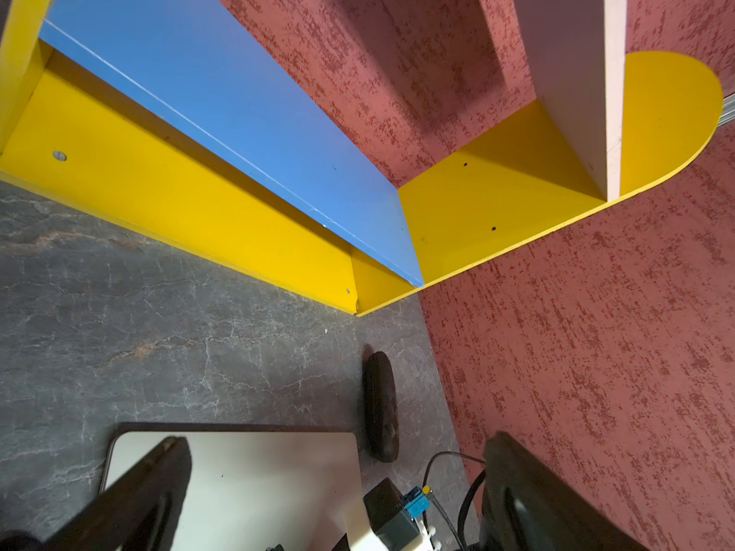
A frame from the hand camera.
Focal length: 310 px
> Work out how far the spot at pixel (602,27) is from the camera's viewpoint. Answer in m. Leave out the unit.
0.233
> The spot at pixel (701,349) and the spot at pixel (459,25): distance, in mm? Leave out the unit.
713
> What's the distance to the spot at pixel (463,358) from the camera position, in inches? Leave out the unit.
35.0
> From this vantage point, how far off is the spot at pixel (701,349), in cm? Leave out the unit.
65.8
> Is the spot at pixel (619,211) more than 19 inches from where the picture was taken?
Yes
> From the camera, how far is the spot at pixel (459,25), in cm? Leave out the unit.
46.2
